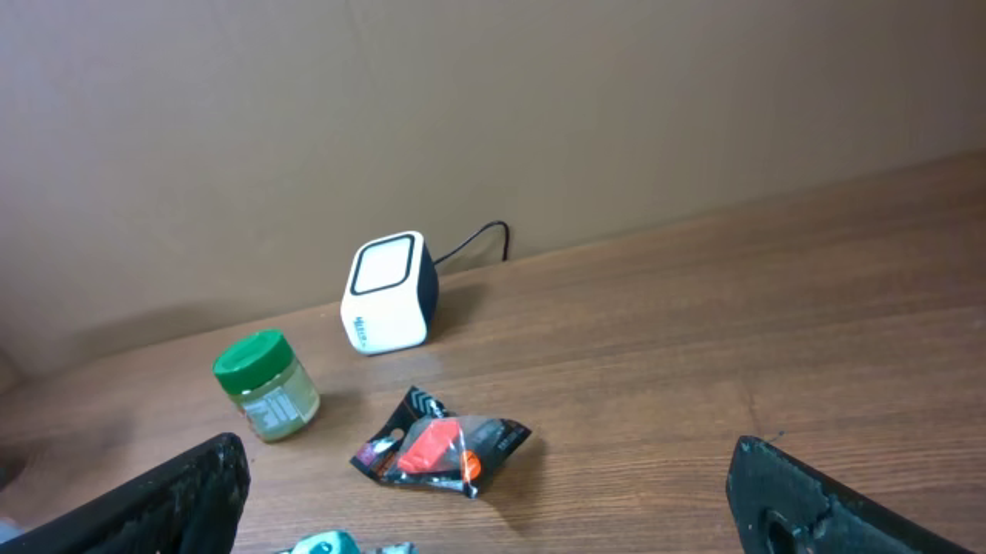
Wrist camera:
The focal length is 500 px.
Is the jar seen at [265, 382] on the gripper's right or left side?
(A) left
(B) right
A
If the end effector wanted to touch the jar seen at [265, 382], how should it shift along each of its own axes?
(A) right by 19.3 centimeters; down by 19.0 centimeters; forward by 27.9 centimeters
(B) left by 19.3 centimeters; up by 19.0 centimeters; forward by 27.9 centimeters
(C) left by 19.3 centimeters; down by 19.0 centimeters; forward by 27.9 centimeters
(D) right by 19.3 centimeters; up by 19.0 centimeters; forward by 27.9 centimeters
C
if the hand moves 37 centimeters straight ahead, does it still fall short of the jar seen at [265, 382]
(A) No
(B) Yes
A
